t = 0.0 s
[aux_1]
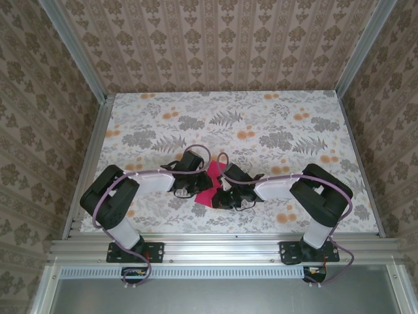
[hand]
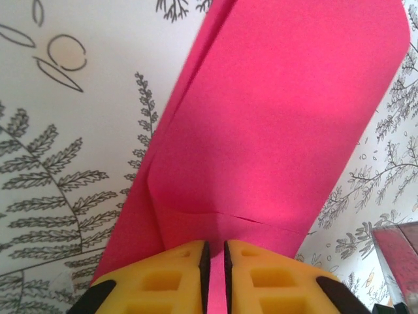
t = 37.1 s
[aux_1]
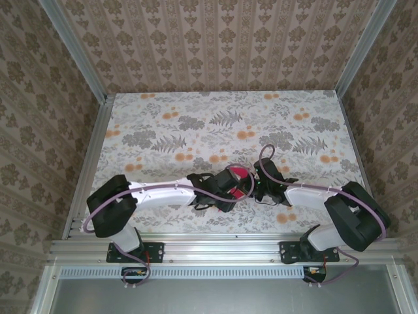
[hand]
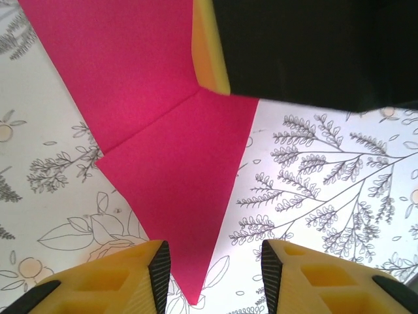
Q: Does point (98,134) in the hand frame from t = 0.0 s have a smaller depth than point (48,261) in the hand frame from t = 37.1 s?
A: yes
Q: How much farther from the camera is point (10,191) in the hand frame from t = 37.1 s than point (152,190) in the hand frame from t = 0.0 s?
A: 47mm
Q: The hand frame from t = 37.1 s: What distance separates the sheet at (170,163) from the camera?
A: approximately 131mm
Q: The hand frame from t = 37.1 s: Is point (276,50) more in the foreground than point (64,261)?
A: yes
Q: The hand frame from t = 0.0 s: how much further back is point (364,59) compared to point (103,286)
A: approximately 51mm
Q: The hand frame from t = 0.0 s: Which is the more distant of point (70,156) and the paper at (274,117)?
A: the paper at (274,117)
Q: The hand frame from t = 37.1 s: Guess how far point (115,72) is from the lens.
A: approximately 125mm
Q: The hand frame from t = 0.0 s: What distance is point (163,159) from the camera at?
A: approximately 74mm
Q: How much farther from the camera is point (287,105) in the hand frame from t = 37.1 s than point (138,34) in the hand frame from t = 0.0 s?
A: 77mm
